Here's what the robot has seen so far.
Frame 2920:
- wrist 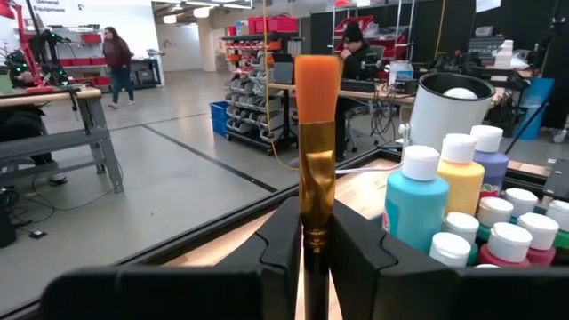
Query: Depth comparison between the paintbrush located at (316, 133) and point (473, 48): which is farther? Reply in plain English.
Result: Point (473, 48).
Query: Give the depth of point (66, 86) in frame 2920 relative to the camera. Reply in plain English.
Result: 7 feet or so.
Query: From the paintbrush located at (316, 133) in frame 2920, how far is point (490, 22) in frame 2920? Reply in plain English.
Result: approx 15 feet
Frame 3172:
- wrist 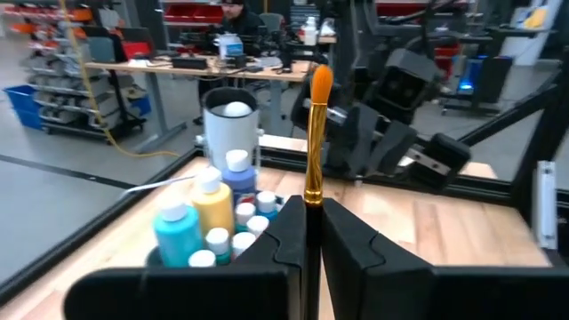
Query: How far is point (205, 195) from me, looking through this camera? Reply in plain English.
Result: Somewhere near 1 foot.
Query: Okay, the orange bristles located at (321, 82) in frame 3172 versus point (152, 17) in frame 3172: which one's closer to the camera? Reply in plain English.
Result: It's the orange bristles located at (321, 82) in frame 3172.
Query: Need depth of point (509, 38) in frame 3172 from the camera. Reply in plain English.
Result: 11 feet or so.
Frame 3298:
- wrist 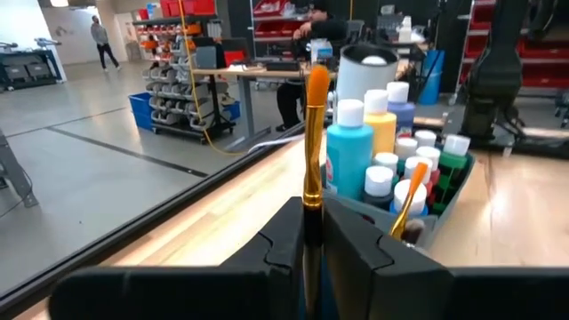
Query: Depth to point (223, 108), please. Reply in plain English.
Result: It's roughly 11 feet from the lens.
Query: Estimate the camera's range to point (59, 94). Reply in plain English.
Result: It's 17 feet away.
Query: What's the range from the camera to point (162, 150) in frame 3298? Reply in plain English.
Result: It's about 10 feet away.
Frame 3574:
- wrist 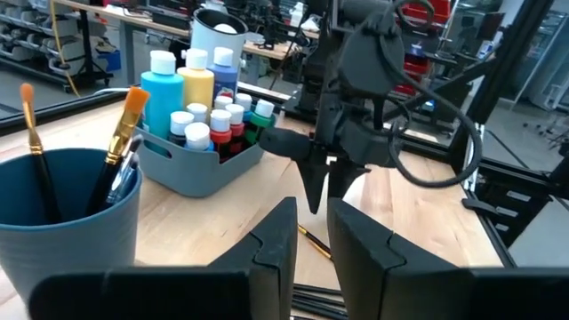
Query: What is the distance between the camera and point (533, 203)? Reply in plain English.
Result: It's about 2 feet away.
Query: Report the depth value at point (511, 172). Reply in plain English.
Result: That's 2 feet.
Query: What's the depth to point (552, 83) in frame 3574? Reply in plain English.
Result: I'd estimate 15 feet.
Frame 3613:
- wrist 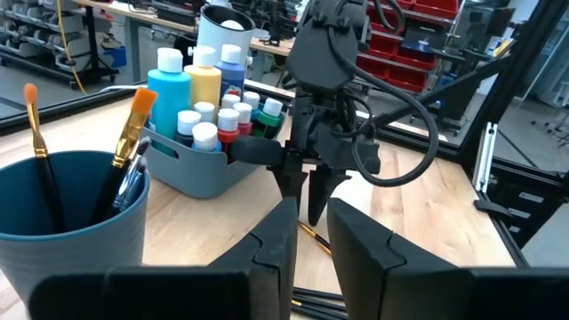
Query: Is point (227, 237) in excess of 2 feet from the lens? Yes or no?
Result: no
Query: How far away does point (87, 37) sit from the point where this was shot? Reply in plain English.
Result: About 8 feet.
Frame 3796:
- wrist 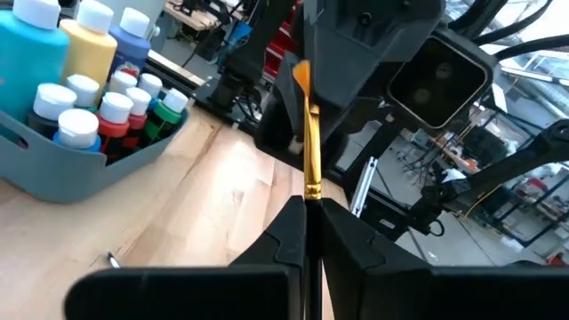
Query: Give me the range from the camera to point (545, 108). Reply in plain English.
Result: Point (545, 108) sits about 13 feet away.
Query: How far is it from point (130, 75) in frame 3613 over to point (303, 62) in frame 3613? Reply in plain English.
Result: Best guess: 10 feet.
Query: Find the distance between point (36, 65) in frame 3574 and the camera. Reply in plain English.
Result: Looks like 8 feet.
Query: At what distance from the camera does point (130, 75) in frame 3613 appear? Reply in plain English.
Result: I'd say 9 feet.
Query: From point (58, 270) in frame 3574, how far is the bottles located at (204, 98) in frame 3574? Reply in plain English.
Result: ~1 foot
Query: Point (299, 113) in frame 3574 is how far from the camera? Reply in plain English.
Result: Estimated at 2 feet.
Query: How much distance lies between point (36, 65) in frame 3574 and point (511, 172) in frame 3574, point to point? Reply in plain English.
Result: Roughly 11 feet.
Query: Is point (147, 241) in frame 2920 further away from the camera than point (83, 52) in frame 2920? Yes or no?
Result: no
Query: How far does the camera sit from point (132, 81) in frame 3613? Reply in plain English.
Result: 9 feet or so.
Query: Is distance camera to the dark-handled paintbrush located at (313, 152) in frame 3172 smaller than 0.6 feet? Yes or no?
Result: yes
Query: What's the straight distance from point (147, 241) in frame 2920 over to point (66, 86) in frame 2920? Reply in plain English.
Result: That's roughly 4 feet.
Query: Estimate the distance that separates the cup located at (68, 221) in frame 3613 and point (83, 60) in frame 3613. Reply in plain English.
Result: About 10 feet apart.
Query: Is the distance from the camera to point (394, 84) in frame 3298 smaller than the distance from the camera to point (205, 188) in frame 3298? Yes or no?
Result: yes
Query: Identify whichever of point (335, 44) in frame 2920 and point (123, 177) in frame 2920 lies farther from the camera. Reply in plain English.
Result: Point (335, 44) in frame 2920, it's more distant.
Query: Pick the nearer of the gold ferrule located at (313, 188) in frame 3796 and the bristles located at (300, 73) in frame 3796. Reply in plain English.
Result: The gold ferrule is in front.
